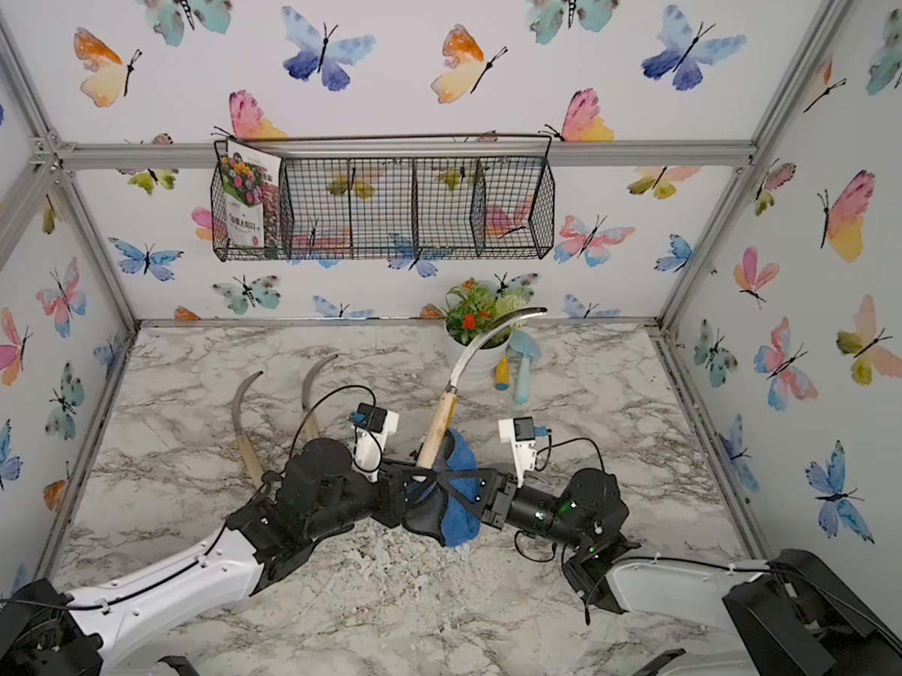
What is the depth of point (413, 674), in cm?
79.9
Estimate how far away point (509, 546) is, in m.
0.915
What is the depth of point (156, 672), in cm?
62.1
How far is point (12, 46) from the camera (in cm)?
82.5
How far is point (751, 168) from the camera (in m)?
0.961
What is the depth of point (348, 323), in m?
1.263
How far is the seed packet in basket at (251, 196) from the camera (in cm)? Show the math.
Real size ≈ 15.5 cm
Edge pixels: (251, 146), (251, 246)
Apparent size = 246 − 146 = 100 px
Focal length ≈ 560 px
Depth = focal length × real size ÷ apparent size = 560 × 15.5 ÷ 100 = 86.8 cm
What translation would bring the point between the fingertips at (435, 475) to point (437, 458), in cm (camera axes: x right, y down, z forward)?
0.2, -2.5, -0.9
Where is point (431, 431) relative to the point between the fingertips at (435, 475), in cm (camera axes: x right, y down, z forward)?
-0.6, -6.0, 0.1
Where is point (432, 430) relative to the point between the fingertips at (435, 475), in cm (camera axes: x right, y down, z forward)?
-0.4, -6.1, 0.0
